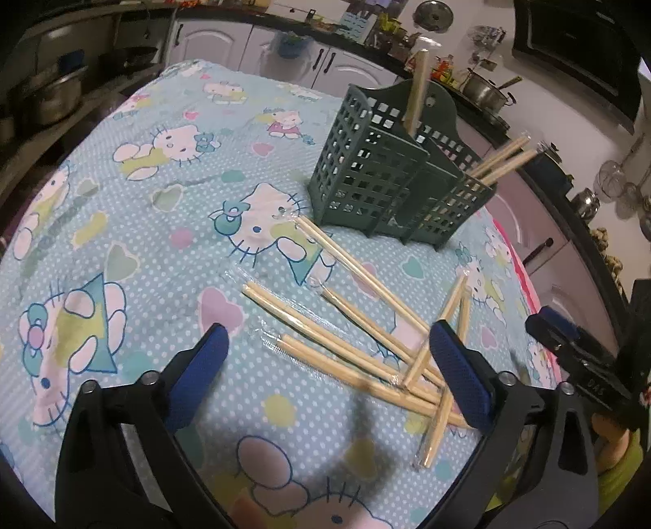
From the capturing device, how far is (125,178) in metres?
0.170

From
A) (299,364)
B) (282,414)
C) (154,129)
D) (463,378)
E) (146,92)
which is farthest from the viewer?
(146,92)

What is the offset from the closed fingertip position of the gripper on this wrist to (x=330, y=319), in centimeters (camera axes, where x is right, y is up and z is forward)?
(0.4, -0.8, 4.5)

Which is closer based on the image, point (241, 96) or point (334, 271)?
point (334, 271)

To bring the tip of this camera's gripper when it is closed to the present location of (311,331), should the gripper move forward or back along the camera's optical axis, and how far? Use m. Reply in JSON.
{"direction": "forward", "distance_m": 0.031}

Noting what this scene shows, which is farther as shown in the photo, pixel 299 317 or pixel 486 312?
pixel 486 312

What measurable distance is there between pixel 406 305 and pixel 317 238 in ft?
0.320

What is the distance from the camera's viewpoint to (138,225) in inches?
5.98

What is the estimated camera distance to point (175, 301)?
136mm

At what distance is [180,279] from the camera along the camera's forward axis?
0.478ft

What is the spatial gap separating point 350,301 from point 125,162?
25.8 centimetres

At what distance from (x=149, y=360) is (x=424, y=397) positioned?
0.622ft

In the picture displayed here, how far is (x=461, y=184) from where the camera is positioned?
21.0 cm

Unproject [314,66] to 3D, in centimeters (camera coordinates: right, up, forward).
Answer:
(-5.5, 97.9, 100.0)

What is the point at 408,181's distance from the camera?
0.653ft

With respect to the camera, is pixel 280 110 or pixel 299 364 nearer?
pixel 299 364

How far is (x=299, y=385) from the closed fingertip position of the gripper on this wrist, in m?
0.045

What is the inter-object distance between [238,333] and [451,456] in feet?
0.626

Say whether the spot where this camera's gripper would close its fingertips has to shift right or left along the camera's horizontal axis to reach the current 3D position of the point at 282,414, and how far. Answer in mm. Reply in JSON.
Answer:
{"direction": "left", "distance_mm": 24}

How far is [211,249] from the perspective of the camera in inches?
6.62

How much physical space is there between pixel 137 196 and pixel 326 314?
18.7 cm

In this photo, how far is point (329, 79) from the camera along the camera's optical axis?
1069mm

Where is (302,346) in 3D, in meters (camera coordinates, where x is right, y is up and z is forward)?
(-0.014, -0.056, 0.152)

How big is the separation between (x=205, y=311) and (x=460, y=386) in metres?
0.143

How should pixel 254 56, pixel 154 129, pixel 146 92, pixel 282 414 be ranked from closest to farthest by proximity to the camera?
pixel 282 414
pixel 154 129
pixel 146 92
pixel 254 56

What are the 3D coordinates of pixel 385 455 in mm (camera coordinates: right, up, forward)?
(40, -130, 125)

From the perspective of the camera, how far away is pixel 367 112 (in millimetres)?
154
